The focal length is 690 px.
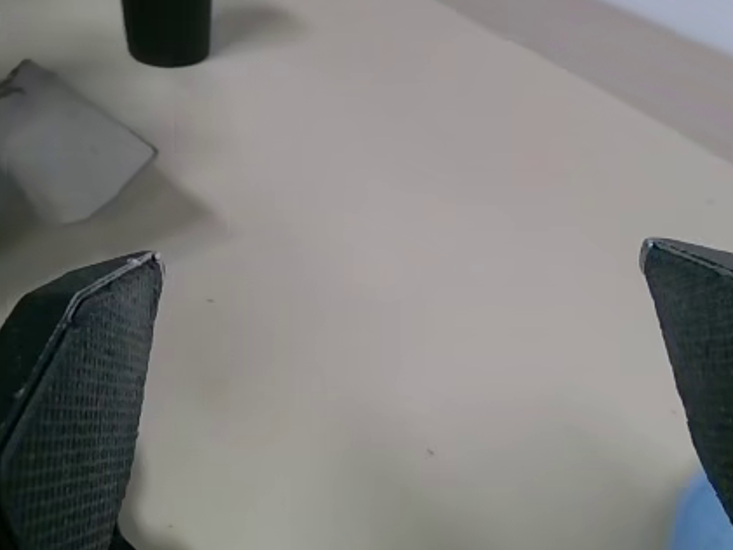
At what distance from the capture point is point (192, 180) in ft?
1.225

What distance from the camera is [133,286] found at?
89 mm

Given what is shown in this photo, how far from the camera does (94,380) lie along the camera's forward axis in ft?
0.243

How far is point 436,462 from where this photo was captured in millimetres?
253

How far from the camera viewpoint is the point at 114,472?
79 millimetres

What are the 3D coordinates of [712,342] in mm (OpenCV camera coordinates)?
(42, 8, 85)

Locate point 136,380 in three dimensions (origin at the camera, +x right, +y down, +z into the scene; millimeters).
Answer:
(-30, 14, 90)

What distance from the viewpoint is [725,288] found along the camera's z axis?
8.3cm

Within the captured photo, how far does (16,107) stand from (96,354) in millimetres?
308

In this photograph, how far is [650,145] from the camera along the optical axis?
48.3 centimetres

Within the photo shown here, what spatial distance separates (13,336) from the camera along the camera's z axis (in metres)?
0.069

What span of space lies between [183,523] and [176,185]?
0.640 feet

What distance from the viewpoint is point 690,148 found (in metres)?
0.486

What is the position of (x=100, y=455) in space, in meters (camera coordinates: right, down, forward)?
(-0.029, 0.020, 0.075)
